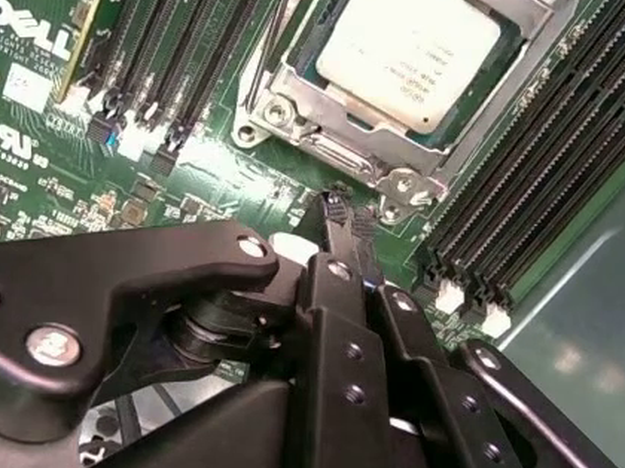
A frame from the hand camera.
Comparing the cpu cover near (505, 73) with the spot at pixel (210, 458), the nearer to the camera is the spot at pixel (210, 458).
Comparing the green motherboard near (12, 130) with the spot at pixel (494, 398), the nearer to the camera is the spot at pixel (494, 398).
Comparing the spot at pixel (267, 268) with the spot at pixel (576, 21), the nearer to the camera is the spot at pixel (267, 268).
